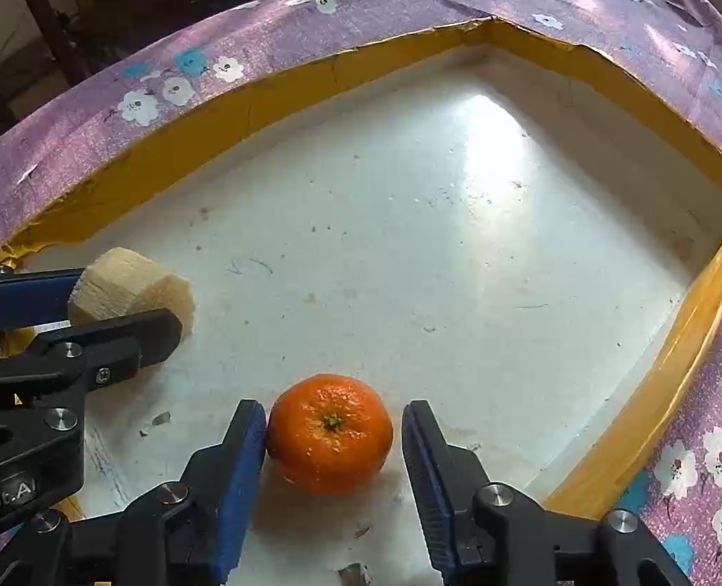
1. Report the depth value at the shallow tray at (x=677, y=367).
about 10.6cm
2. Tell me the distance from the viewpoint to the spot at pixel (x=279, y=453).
about 10.9cm
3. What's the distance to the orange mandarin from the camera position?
about 10.8cm
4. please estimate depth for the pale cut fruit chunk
about 12.7cm
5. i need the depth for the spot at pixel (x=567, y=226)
about 17.8cm
